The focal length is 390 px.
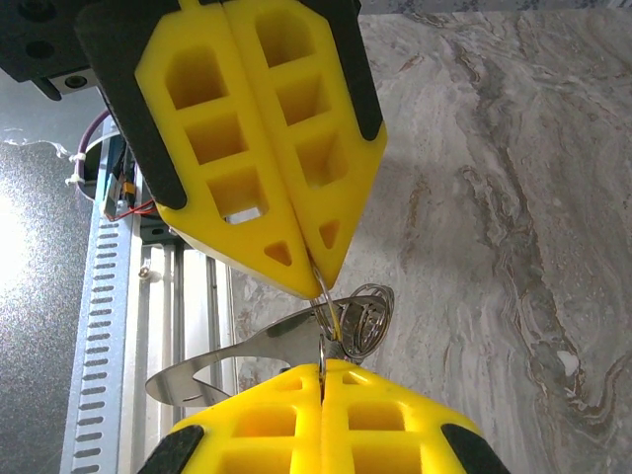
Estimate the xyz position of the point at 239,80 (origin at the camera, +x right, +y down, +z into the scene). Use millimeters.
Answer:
(-15, -31, 75)

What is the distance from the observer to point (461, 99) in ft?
1.637

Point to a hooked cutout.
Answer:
(227, 363)

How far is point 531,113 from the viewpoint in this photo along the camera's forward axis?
19.54 inches

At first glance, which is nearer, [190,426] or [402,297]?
[190,426]

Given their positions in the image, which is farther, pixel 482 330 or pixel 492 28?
pixel 492 28

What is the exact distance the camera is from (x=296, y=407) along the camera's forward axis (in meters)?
0.071

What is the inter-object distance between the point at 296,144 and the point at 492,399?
32.6 cm

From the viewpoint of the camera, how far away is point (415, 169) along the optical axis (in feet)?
1.432

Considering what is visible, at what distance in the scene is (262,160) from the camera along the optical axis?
7.9cm

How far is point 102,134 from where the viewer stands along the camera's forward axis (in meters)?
0.429

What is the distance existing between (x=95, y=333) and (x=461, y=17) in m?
0.646

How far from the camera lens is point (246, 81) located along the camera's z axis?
7.6 cm

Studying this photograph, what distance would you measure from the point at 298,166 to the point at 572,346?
0.376 metres

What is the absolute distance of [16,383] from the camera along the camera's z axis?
0.992ft

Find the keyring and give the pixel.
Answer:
(371, 314)

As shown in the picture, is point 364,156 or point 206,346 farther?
point 206,346

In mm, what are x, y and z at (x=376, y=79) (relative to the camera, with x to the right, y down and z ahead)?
(78, -208, 505)

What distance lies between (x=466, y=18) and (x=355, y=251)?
17.80 inches
